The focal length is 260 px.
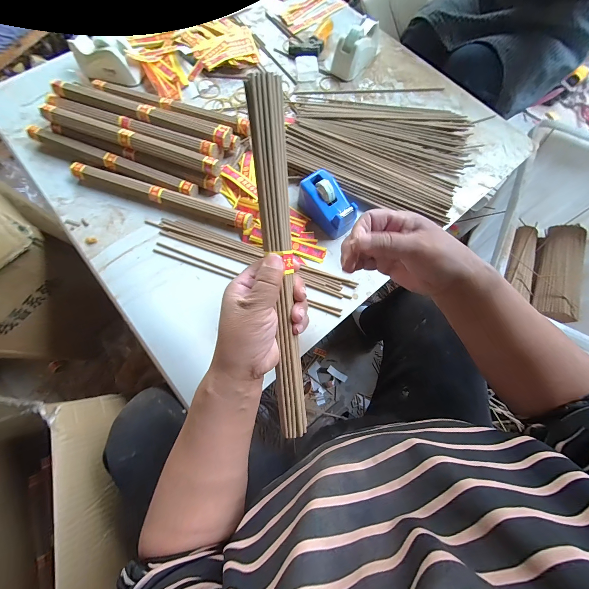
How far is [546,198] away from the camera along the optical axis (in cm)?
78.1

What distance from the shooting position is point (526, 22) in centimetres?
61.9

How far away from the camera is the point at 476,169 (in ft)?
1.583

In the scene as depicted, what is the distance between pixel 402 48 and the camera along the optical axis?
0.581 meters

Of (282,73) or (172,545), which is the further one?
(282,73)

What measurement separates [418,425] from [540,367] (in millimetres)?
124

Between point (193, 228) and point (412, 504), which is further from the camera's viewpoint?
point (193, 228)

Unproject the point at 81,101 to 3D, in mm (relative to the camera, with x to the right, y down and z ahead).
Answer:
(-370, -336, 445)

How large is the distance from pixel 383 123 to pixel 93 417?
2.351 feet

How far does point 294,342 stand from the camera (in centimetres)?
24.0

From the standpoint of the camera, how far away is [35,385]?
740mm

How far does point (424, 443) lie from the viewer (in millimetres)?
207

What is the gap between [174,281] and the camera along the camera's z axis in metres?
0.405

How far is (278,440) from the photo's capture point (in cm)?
71.9

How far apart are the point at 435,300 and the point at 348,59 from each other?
531 mm

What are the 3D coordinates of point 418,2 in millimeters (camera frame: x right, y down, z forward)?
(340, -799, 700)

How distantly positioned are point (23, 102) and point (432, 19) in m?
0.869

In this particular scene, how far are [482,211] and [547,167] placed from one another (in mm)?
190

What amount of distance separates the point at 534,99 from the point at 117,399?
1.195 meters

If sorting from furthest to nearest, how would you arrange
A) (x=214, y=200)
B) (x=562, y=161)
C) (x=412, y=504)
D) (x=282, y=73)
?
1. (x=562, y=161)
2. (x=282, y=73)
3. (x=214, y=200)
4. (x=412, y=504)

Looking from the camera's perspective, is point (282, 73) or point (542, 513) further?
point (282, 73)

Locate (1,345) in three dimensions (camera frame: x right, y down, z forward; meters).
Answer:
(-0.602, 0.105, 0.526)

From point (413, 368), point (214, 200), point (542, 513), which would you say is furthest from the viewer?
point (214, 200)
